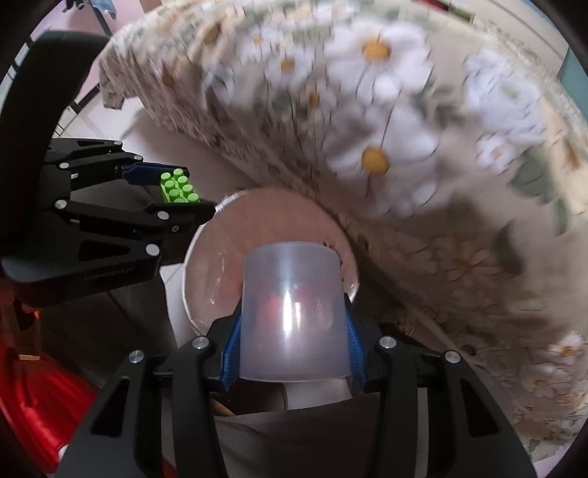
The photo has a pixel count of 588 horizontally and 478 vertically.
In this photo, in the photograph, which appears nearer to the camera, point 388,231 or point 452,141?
point 452,141

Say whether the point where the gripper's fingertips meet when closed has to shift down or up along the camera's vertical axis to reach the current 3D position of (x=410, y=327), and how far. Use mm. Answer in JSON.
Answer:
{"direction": "down", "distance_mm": 168}

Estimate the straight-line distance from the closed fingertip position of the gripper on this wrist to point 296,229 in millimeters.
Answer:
295

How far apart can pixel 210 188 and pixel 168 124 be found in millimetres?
310

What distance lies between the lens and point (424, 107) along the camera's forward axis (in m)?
0.091

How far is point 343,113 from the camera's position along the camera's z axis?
0.123 m

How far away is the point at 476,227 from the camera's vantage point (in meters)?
0.096

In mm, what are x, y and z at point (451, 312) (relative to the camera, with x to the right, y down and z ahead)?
(158, 70, 184)

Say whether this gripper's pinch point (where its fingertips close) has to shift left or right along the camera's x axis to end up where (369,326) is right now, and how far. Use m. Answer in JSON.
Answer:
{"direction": "right", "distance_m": 0.030}

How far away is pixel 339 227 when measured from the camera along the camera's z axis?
0.309m

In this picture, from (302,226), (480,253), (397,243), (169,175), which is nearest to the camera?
(480,253)

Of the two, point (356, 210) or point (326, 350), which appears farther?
point (356, 210)

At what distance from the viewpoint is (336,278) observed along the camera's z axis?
9.5 centimetres

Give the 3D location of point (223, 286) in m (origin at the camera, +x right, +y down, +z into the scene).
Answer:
(-0.124, 0.071, 0.364)

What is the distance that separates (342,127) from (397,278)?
0.556 ft

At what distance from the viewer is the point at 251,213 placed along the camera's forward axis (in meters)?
0.369

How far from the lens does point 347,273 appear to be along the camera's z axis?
31.7 cm

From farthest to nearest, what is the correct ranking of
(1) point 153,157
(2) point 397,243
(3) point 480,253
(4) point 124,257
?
(1) point 153,157, (2) point 397,243, (3) point 480,253, (4) point 124,257

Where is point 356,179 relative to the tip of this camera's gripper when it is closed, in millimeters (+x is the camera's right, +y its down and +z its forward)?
(40, -82, 19)

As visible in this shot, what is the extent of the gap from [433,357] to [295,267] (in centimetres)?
6.7

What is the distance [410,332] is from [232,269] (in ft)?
1.442

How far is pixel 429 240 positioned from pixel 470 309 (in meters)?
0.086

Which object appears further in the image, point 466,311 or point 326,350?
point 466,311

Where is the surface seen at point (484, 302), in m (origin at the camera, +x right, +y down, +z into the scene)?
(0.141, 0.043, 0.121)

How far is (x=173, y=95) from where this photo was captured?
0.246 metres

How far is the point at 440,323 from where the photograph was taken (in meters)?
0.266
